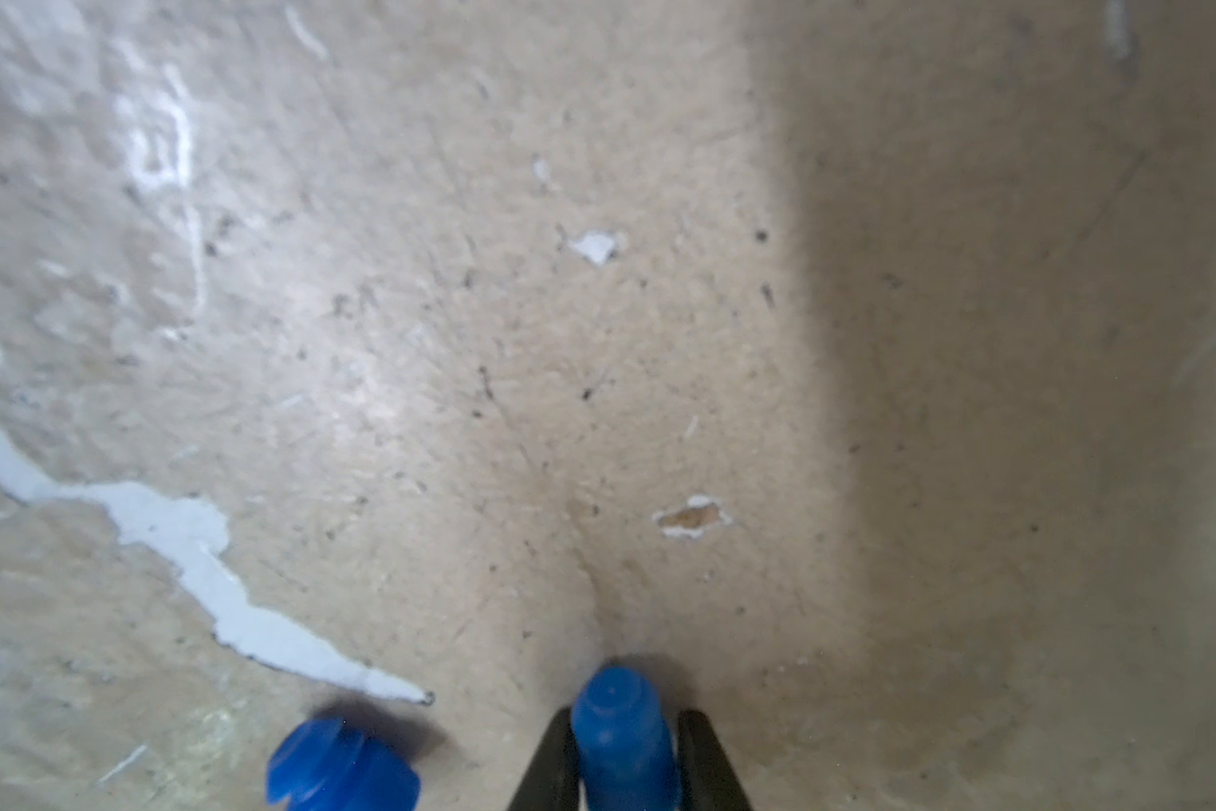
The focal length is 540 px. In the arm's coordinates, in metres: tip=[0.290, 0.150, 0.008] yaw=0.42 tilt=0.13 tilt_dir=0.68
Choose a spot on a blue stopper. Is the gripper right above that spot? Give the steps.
Blue stopper: pixel (623, 754)
Going straight down, the gripper lands at: (628, 742)
Offset right in the picture ≈ -0.002 m
Offset up in the picture ≈ 0.012 m (as if seen from straight overhead; perspective puts the point's pixel below the landing spot)
Picture right, in the arm's axes = (cos(yaw), sin(yaw)) = (cos(0.42), sin(0.42)) = (0.913, 0.408)
Picture up, in the arm's axes = (-sin(yaw), cos(yaw)) = (-0.408, 0.913)
Move = offset right · picture right + offset up · picture up = -0.002 · (0.913, 0.408) + 0.012 · (-0.408, 0.913) = (-0.007, 0.010) m
New position = tip + move = (0.290, 0.150) + (-0.007, 0.010) = (0.283, 0.160) m
Distance to move = √((-0.007)² + 0.010²) = 0.012 m
Lined up (within 0.02 m)? 0.012 < 0.02, so yes
